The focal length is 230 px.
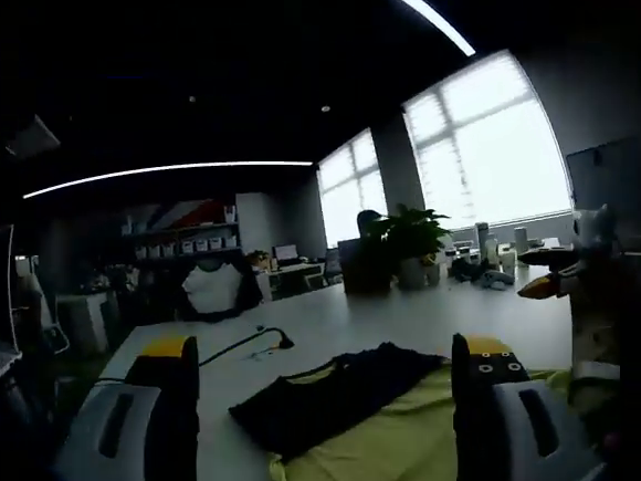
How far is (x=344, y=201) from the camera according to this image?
404.2 centimetres

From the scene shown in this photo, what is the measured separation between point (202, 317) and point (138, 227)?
15.441ft

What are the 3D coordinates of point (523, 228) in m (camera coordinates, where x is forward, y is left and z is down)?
(0.729, -0.893, -0.048)

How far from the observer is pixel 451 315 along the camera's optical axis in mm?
525

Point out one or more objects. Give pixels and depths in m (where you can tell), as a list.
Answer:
- white table (386, 315): 0.668 m
- windows (485, 149)
- yellow-green template (397, 453)
- dark garment (336, 398): 0.295 m

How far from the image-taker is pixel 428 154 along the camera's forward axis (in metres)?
2.453

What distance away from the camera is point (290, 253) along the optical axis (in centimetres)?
358.5

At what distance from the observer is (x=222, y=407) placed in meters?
0.287

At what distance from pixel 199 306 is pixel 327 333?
700mm

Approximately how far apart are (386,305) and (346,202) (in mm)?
3359

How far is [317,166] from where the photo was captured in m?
4.618

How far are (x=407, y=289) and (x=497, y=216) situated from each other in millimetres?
1724

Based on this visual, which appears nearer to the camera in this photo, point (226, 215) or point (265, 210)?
point (226, 215)

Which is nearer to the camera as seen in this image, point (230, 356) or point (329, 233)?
point (230, 356)

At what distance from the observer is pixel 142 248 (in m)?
3.923

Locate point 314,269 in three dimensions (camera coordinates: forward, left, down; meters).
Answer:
(3.320, 0.088, 0.413)

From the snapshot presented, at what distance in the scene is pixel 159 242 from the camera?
417.5 centimetres
